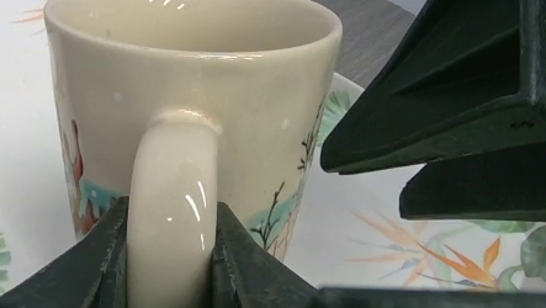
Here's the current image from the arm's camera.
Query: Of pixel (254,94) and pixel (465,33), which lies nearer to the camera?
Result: pixel (254,94)
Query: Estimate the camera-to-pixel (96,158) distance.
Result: 14.1 cm
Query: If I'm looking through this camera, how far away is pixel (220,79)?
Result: 12.7 cm
